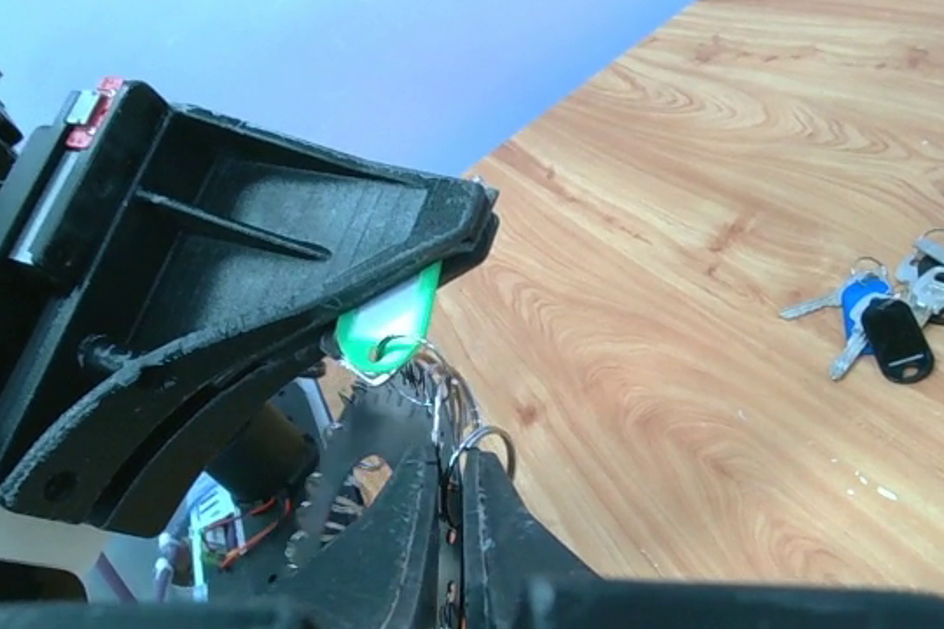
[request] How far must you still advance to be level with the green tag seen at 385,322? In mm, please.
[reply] Approximately 32 mm.
